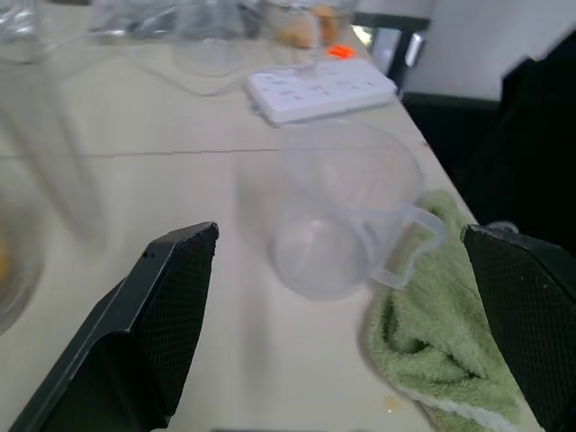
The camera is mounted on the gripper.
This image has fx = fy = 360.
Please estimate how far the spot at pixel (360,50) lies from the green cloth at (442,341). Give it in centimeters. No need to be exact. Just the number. 54
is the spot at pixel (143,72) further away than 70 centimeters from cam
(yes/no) no
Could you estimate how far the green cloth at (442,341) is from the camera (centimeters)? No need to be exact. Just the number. 23
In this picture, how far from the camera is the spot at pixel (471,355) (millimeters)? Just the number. 227
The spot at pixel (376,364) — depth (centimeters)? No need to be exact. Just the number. 24
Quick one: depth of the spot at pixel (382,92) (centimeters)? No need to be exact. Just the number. 48
